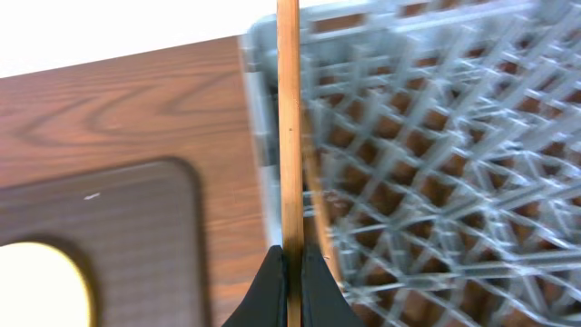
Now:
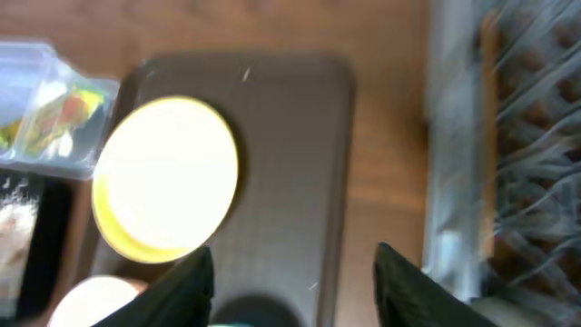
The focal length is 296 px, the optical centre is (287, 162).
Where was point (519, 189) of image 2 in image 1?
[356, 253]
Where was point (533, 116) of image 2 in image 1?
[353, 183]
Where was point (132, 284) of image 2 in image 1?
out of view
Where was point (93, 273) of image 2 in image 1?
out of view
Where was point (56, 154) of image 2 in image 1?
out of view
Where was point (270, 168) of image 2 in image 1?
[127, 293]
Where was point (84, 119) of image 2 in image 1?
out of view
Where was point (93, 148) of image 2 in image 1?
out of view
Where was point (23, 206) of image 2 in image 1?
out of view
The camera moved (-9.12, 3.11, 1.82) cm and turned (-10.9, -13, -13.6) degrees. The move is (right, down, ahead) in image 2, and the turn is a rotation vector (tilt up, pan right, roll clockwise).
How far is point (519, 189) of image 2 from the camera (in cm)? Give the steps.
Same point in image 1: (356, 253)
Lens distortion: small
Without the rotation = (356, 253) rotated by (10.9, 13, 13.6) degrees = (408, 221)
Disparity in x = 408 - 519 = -111 px
Pixels from centre = 408 - 287 = 121 px
Depth = (focal length * move right - pixels from centre * move ahead) / disparity = (296 * (-9.12) - 121 * 1.82) / (-111) = (-2699.52 - 220.22) / (-111) = -2919.74 / (-111) = 26.3 cm
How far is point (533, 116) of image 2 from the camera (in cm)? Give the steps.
Same point in image 1: (353, 183)
Lens distortion: small
Without the rotation = (353, 183) rotated by (10.9, 13, 13.6) degrees = (427, 151)
Disparity in x = 427 - 533 = -106 px
Pixels from centre = 427 - 287 = 140 px
Depth = (focal length * move right - pixels from centre * move ahead) / disparity = (296 * (-9.12) - 140 * 1.82) / (-106) = (-2699.52 - 254.8) / (-106) = -2954.32 / (-106) = 27.9 cm
